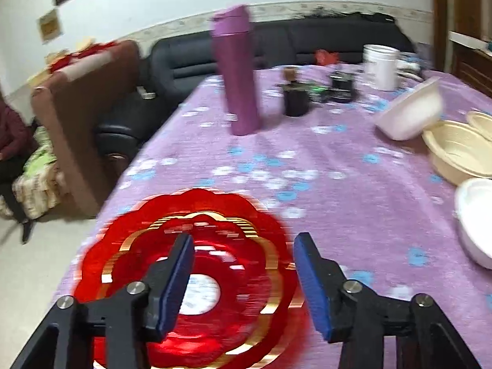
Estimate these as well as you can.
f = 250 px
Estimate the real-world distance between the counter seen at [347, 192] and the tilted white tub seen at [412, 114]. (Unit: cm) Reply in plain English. 15.4 cm
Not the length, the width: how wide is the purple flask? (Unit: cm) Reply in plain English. It's about 6.0 cm across.
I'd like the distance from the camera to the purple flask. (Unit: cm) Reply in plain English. It's roughly 38.0 cm from the lens.
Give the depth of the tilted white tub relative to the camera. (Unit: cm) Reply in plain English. Depth: 29.2 cm.
